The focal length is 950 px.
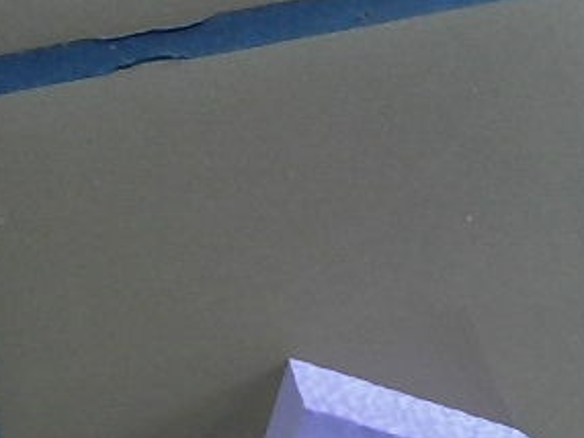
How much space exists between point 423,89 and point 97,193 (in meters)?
0.087

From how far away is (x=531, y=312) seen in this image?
0.245 metres

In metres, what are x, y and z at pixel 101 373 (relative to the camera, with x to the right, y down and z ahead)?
(-0.048, 0.039, 0.239)

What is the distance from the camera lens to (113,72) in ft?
0.782

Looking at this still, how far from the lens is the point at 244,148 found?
240 mm

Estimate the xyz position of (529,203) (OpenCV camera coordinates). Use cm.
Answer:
(6.0, -0.4, 24.5)

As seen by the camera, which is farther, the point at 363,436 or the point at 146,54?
the point at 146,54

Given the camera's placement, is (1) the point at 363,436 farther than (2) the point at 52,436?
No

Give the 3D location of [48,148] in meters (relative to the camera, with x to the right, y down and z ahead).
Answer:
(-0.062, -0.018, 0.238)

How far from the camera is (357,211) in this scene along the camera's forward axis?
242mm

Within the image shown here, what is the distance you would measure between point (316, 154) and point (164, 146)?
0.127ft

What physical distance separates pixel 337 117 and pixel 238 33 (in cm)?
3.3

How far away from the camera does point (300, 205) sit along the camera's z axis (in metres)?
0.241

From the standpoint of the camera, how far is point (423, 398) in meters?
0.243

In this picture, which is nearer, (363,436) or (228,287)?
(363,436)

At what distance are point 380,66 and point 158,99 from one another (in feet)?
0.187

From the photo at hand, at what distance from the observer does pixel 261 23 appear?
0.789 ft

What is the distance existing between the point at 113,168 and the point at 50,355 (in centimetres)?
5.0

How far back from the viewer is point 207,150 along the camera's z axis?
24.0cm

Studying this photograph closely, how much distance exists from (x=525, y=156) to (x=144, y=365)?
0.111 m

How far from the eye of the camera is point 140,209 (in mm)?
239
